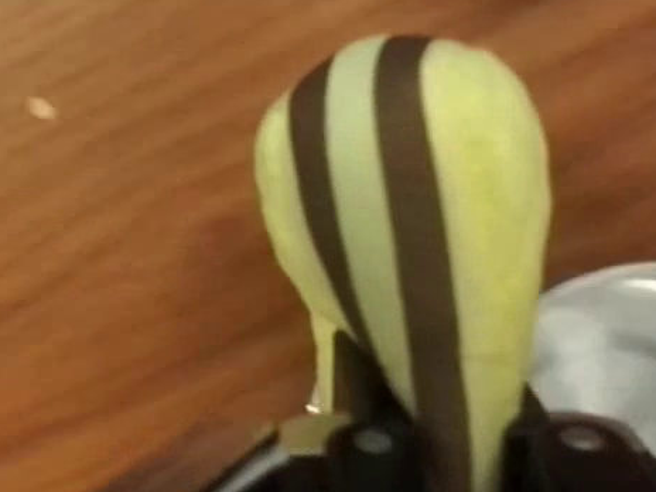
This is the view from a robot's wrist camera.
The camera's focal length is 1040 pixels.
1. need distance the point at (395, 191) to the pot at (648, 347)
about 12cm
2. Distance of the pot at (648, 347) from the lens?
about 24cm
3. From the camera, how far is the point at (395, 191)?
about 15cm
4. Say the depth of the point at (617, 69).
about 24cm
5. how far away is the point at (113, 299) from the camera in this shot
about 24cm
